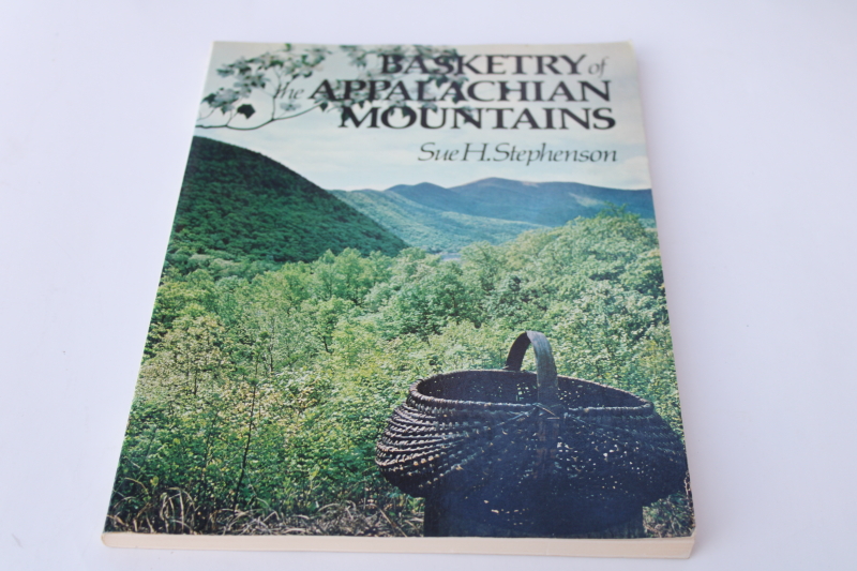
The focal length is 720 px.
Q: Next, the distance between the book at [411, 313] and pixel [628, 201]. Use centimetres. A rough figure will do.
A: 11
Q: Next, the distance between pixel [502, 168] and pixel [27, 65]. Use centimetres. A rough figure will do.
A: 23
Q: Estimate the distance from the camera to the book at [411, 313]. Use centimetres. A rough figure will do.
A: 30
